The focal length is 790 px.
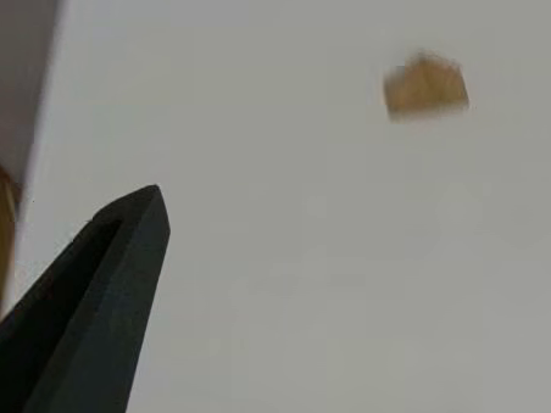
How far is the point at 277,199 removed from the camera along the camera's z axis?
45.1 centimetres

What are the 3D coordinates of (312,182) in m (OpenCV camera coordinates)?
(0.023, -0.013, 0.452)

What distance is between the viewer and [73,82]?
1.641ft

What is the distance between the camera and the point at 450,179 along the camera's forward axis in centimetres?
44.0

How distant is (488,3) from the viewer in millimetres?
483

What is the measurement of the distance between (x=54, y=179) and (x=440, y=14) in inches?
9.80

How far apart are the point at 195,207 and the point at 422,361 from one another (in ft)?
0.503

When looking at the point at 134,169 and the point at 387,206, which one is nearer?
the point at 387,206

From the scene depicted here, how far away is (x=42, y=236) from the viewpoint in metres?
0.462

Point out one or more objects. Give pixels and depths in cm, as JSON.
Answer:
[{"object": "wedge", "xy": [424, 87], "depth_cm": 44.9}]

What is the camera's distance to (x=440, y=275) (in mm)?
418

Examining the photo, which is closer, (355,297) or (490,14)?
(355,297)

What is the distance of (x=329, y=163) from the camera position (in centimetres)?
45.5

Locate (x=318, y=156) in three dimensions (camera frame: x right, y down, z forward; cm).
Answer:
(2.7, -2.8, 45.8)

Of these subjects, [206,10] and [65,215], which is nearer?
[65,215]

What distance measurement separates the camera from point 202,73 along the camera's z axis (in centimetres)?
49.1

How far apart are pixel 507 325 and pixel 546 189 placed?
0.275ft

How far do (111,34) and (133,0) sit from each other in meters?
0.027
